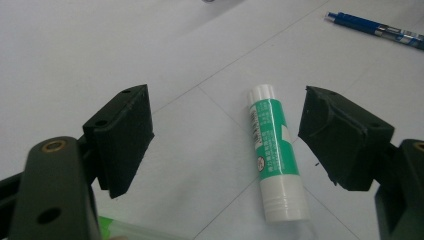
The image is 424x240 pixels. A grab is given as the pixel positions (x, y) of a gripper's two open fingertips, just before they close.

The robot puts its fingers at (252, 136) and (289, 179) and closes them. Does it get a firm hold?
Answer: No

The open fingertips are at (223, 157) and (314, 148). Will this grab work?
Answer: Yes

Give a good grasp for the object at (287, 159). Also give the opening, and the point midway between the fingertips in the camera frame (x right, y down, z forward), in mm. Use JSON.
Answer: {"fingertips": [[238, 154], [300, 151]], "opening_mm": 46, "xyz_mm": [42, 24, 158]}

